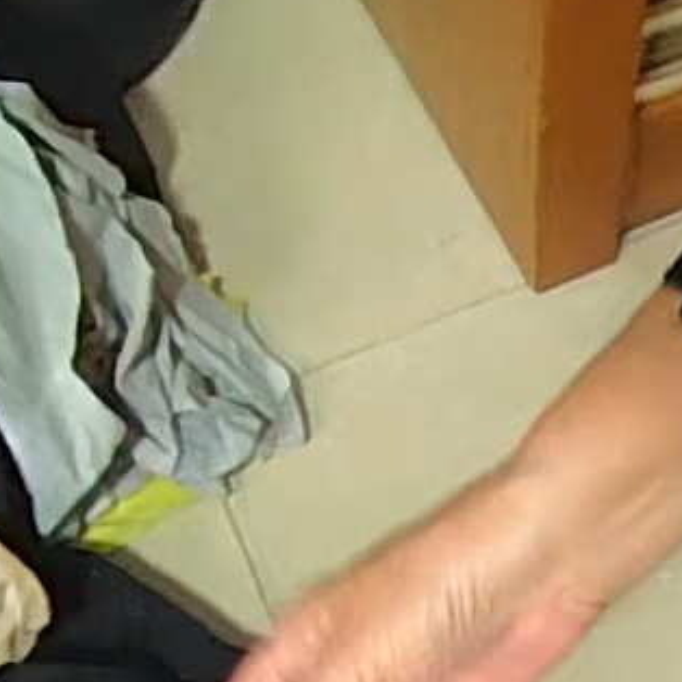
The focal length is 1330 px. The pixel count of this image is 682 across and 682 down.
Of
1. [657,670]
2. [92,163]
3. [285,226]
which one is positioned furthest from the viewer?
[285,226]

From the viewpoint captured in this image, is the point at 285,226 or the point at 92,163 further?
the point at 285,226

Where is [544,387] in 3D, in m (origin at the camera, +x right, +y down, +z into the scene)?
(0.102, 0.023, 0.660)

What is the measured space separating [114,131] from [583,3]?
0.254 meters

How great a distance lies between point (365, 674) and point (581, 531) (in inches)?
2.94

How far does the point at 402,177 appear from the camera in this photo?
2.363 ft

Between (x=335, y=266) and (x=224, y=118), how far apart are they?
110 mm

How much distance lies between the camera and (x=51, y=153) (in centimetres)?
60.7

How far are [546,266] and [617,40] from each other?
0.133m

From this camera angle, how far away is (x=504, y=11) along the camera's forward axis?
588 millimetres

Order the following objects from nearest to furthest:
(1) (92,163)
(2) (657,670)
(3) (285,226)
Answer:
(2) (657,670), (1) (92,163), (3) (285,226)

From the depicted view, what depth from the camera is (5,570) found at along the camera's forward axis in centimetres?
55.3

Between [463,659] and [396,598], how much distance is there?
0.027 m

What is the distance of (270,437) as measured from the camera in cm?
64.9

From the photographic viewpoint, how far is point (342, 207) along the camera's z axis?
2.347 ft

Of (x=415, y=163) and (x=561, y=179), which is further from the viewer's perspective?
(x=415, y=163)

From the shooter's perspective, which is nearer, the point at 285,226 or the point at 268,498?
the point at 268,498

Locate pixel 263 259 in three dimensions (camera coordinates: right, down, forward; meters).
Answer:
(-0.040, -0.042, 0.696)

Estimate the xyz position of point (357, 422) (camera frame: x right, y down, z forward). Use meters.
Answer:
(0.008, 0.040, 0.658)

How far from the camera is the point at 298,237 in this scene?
707 millimetres

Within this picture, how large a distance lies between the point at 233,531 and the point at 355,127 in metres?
0.235

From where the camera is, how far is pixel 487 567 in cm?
37.6

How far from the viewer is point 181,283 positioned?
65.9 cm
